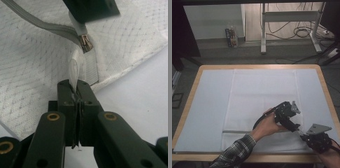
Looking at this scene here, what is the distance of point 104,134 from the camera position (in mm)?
63

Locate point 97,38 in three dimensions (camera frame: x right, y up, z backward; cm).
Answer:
(1.3, 4.6, -15.8)

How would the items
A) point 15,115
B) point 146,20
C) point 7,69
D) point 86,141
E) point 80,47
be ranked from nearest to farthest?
point 86,141 < point 15,115 < point 7,69 < point 80,47 < point 146,20

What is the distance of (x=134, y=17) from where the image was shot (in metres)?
0.176

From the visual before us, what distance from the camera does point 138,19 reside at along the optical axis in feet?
0.577

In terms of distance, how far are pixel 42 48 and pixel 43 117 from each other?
86 millimetres

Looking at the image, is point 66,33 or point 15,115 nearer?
point 15,115

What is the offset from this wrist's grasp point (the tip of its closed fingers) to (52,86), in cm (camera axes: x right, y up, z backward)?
(-1.4, 0.5, -0.5)

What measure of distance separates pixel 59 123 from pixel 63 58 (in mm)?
78

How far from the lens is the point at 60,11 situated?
16.4 centimetres

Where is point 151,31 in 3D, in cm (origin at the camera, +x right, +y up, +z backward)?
(7.0, 5.5, -17.3)

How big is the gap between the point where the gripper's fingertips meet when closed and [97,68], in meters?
0.037

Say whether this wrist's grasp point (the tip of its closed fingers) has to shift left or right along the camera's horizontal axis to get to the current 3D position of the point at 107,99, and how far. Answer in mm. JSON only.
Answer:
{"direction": "right", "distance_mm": 30}

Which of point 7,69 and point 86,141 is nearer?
point 86,141

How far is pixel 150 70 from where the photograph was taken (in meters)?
0.157

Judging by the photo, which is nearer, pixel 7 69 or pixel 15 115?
pixel 15 115

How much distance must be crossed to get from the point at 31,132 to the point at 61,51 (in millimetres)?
74

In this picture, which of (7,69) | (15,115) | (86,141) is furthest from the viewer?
(7,69)

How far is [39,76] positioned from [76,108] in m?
0.055

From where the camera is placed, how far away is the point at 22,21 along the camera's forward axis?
152 mm

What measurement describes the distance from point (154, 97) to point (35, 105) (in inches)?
4.13

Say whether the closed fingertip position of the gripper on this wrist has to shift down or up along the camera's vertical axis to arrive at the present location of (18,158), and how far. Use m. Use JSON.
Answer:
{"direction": "down", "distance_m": 0.019}

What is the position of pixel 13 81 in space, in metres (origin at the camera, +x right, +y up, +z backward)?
(-0.056, 0.002, -0.113)

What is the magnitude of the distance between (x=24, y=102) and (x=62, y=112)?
0.044 m

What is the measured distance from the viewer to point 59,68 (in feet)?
0.413

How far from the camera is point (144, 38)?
0.552 feet

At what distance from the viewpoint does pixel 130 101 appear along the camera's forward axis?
141 mm
